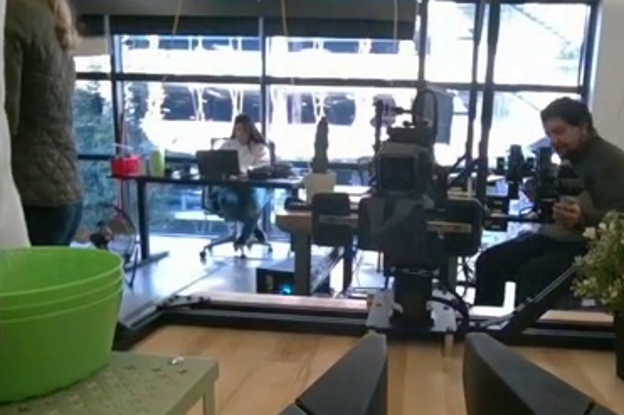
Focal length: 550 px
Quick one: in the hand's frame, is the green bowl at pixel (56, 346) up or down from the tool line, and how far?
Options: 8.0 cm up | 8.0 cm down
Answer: 8.0 cm down
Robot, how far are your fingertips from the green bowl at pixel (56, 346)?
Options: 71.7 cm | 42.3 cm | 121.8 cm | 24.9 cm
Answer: 24.9 cm
